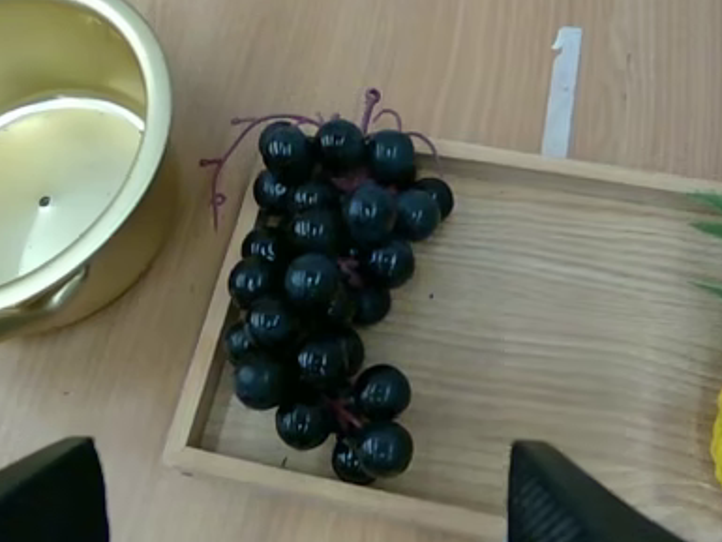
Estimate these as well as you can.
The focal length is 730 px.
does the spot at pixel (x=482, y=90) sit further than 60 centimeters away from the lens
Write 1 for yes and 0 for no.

0

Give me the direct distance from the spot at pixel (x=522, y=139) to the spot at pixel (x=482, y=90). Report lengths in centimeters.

3.4

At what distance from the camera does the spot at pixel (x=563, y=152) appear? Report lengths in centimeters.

34.1

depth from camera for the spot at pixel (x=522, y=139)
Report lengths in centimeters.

34.6

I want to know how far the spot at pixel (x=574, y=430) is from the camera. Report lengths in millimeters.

283

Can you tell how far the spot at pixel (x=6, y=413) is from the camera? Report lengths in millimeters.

322

